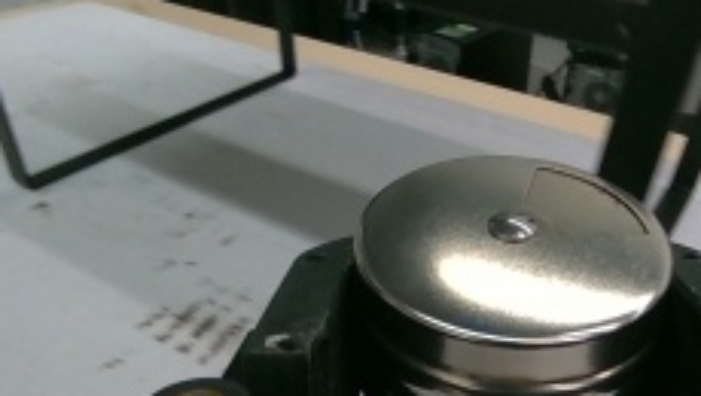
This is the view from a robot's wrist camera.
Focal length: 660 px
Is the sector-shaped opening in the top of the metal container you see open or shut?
It is shut, with a metal plate filling it.
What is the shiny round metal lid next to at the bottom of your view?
The shiny round lid is next to the dark gripper parts on either side of it.
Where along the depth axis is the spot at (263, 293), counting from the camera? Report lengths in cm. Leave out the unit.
28.9
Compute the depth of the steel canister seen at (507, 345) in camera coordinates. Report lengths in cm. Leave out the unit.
6.5
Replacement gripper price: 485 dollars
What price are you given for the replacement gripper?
The replacement gripper costs 485 dollars.
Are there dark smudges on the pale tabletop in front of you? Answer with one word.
Yes
